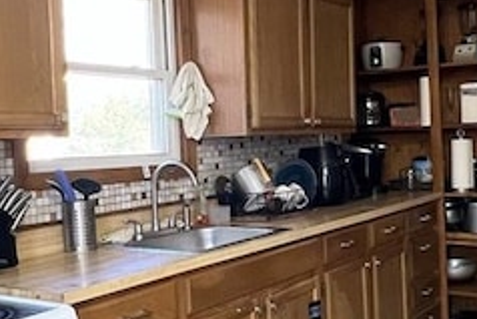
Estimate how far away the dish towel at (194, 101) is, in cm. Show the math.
Opposite edges: (187, 61), (199, 141)
True size ≈ 36.1 cm
Size in the image = √((199 - 187)² + (141 - 61)²) = 81 px
Focal length ≈ 730 px
Distance from the camera = focal length × true size / size in the image = 730 × 36.1 / 81 = 325.3 cm
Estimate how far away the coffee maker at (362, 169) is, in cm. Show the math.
Opposite edges: (364, 141), (364, 196)
True size ≈ 31.3 cm
Size in the image = 196 - 141 = 55 px
Distance from the camera = focal length × true size / size in the image = 730 × 31.3 / 55 = 415.4 cm
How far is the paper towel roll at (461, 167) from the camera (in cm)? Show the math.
Opposite edges: (462, 135), (462, 192)
True size ≈ 31.5 cm
Size in the image = 192 - 135 = 57 px
Distance from the camera = focal length × true size / size in the image = 730 × 31.5 / 57 = 403.4 cm
